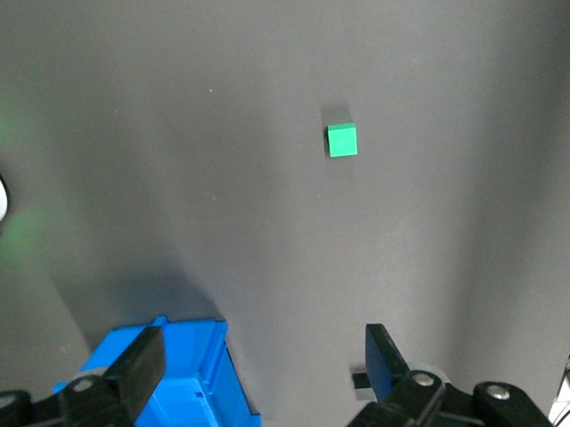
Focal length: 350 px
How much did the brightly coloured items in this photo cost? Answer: The photo doesn't show their price, so I can't tell.
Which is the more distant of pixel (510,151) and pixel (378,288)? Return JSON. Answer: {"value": "pixel (378,288)"}
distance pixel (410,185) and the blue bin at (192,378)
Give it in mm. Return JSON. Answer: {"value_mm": 423}
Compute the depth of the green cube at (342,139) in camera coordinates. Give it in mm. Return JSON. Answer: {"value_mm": 445}
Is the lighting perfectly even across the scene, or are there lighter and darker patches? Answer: The lighting is uneven, with soft shadows and lighter patches.
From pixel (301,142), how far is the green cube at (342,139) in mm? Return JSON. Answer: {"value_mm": 64}
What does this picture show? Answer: A small green cube sits on a plain grey surface, with a blue bin and black gripper parts along the bottom edge.
